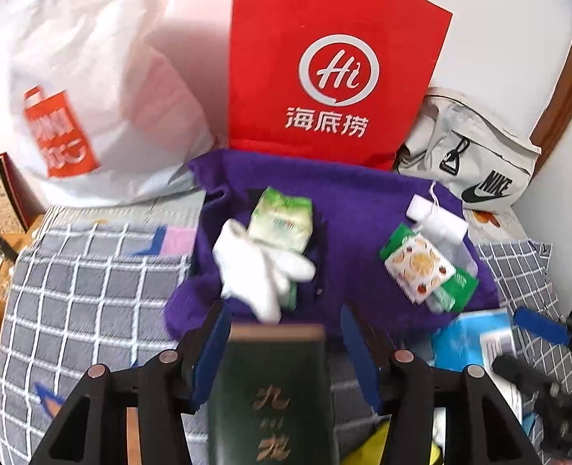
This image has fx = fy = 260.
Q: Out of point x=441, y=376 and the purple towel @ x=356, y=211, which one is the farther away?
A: the purple towel @ x=356, y=211
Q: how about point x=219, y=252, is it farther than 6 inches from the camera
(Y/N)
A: Y
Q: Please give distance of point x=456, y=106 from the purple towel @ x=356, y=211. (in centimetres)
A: 22 centimetres
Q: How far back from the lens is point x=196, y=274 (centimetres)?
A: 20 centimetres
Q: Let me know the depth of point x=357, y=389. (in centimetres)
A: 19 centimetres
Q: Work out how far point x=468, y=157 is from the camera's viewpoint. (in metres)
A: 0.30 metres
